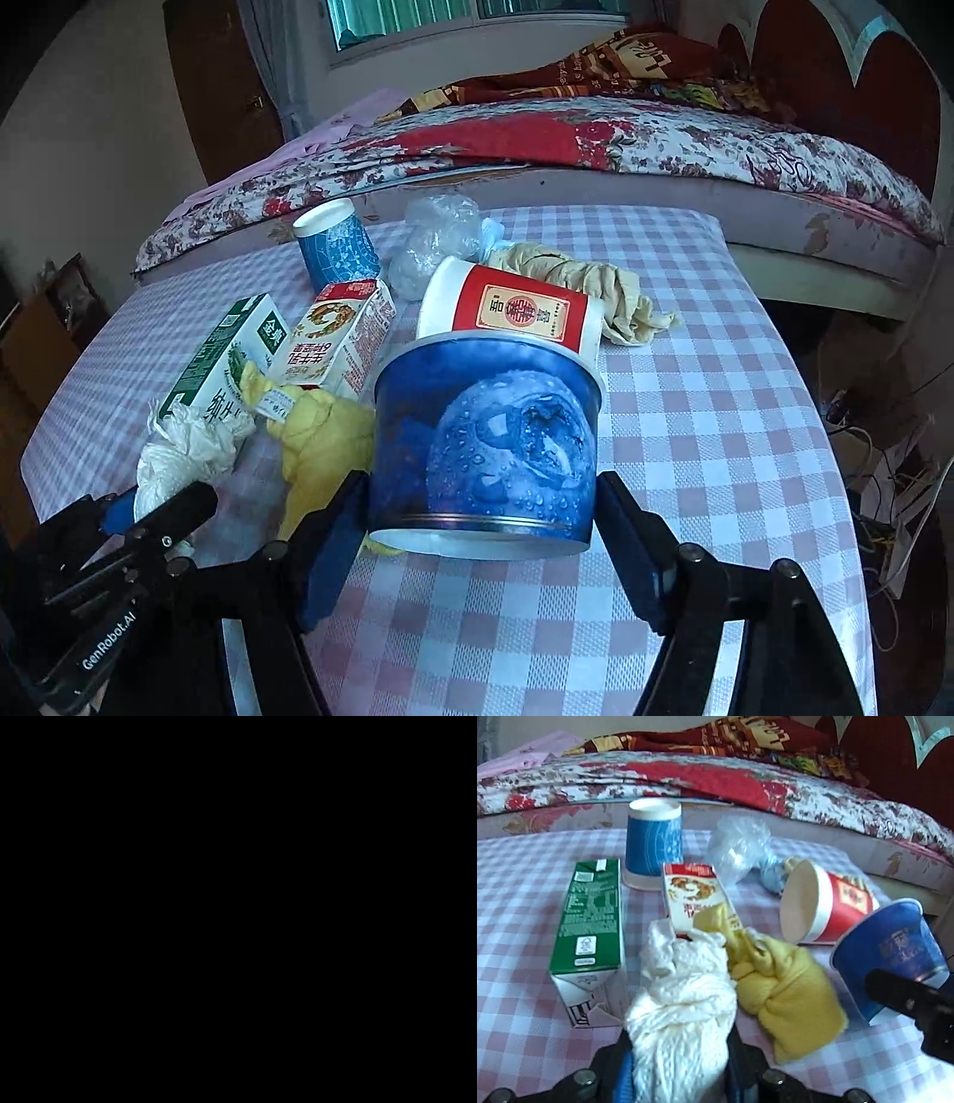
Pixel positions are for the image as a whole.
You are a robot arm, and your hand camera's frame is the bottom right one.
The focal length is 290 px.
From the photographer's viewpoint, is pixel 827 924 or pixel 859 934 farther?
pixel 827 924

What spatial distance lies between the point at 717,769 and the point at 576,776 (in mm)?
290

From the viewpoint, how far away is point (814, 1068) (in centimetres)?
14.9

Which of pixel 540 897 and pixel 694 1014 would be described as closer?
pixel 694 1014

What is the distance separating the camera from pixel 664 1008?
0.088 metres

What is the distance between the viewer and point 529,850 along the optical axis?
340 mm

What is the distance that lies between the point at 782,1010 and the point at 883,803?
2.464 feet

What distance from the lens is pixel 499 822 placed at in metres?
0.408

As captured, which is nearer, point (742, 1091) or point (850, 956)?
point (742, 1091)

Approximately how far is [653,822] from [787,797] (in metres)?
0.374

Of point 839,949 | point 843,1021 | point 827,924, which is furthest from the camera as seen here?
point 827,924

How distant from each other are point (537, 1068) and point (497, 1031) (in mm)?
41

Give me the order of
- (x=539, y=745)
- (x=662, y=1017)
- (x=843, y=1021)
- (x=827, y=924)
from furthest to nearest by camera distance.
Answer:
(x=539, y=745) → (x=827, y=924) → (x=843, y=1021) → (x=662, y=1017)

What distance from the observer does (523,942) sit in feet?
0.648

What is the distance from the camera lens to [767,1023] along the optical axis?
0.152 meters

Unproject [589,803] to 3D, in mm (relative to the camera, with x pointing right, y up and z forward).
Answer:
(-215, 197, 448)

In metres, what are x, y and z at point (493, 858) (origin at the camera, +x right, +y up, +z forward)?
(-0.311, 0.088, 0.315)

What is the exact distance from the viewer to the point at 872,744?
1120 millimetres

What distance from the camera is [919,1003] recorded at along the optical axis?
0.342 feet

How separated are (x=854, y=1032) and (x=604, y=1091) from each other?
0.176 metres

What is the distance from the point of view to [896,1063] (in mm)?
152

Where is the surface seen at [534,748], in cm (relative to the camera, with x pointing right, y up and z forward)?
(-90.8, 91.9, 111.9)

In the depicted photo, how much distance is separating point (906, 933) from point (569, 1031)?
211 millimetres
